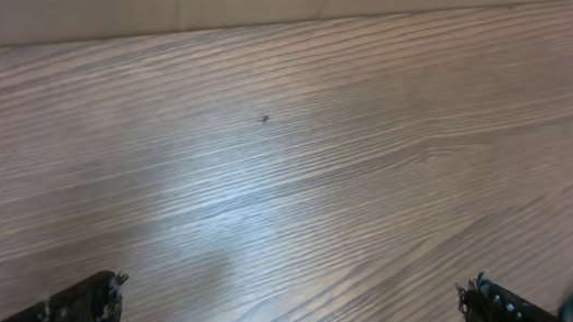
Input: From this vantage point, how far off is the spot at (308, 65)?
Output: about 371 mm
Input: Guess how far the spot at (15, 53) is from the lens.
Output: about 294 mm
Input: Depth reading at the spot at (40, 202)?
Output: about 278 mm
Input: Between the spot at (47, 67) and the spot at (317, 3), which is further from where the shot was taken?
Output: the spot at (317, 3)
Input: depth of the spot at (570, 13)
Output: about 521 mm
Input: how far away is the spot at (514, 141) from the camera in this shot
Output: about 435 mm
Input: Find the real distance, not the image one, between the spot at (40, 202) and the spot at (570, 13).
Output: about 707 mm
Input: Please compute the straight-line distance between the spot at (514, 141) and the spot at (47, 67).
Output: about 502 mm
